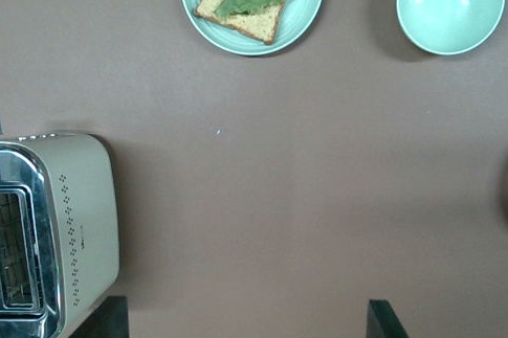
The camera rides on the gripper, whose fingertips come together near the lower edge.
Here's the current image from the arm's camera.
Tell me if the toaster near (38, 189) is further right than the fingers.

No.

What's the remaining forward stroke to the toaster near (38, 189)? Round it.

29 centimeters.

